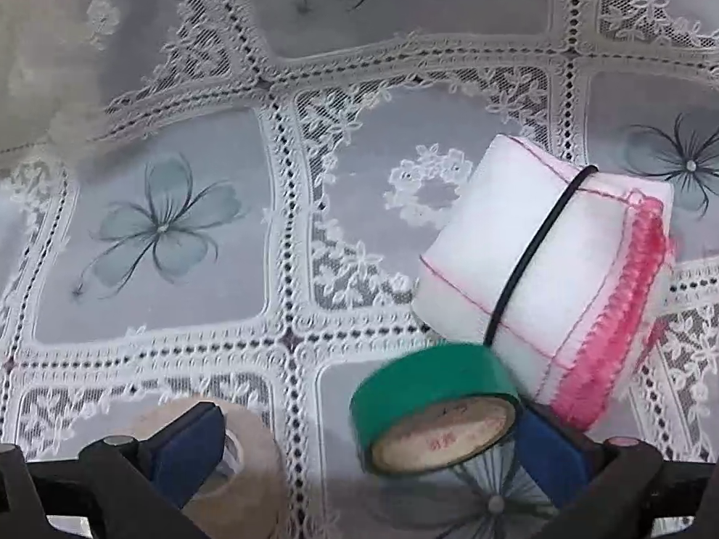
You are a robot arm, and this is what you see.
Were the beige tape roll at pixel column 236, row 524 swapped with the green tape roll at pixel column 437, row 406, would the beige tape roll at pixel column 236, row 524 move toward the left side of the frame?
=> no
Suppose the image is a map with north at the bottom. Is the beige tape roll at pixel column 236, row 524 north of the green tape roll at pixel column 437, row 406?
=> yes
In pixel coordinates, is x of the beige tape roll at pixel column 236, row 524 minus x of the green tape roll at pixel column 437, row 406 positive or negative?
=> negative
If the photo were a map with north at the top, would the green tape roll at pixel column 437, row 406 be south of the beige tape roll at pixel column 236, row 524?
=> no
